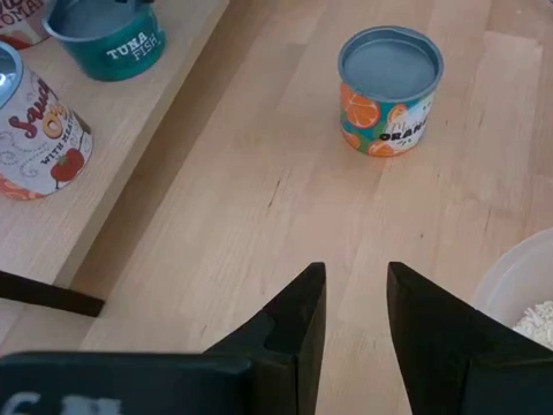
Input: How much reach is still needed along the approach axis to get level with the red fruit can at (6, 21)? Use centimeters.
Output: Around 17.8 cm to go.
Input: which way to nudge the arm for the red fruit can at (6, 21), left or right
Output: Confirmed: left.
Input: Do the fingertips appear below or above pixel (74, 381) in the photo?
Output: In the photo, the fingertips are above pixel (74, 381).
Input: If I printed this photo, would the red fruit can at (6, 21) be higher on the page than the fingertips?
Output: Yes.
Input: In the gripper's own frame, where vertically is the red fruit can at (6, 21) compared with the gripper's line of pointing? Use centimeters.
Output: About 9.0 cm up.
